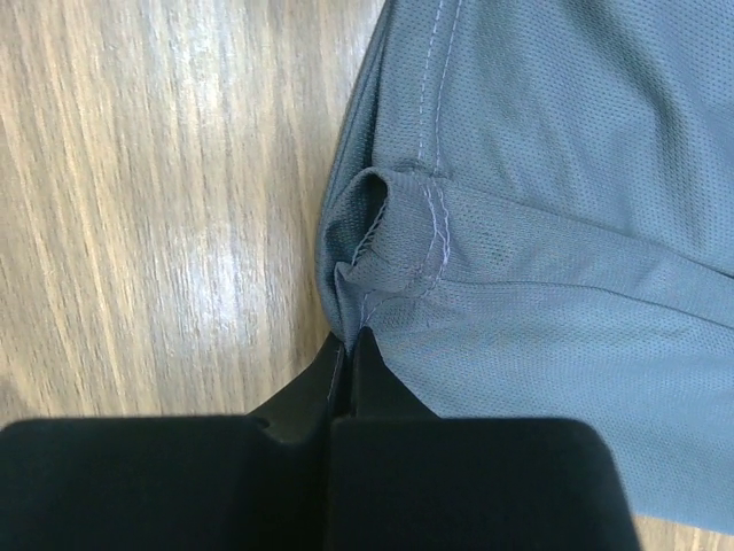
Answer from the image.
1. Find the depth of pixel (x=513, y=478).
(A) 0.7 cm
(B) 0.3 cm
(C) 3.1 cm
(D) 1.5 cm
C
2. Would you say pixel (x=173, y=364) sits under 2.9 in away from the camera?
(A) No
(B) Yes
A
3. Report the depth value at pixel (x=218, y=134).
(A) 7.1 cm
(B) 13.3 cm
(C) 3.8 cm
B
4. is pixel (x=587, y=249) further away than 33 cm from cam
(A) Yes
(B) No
B
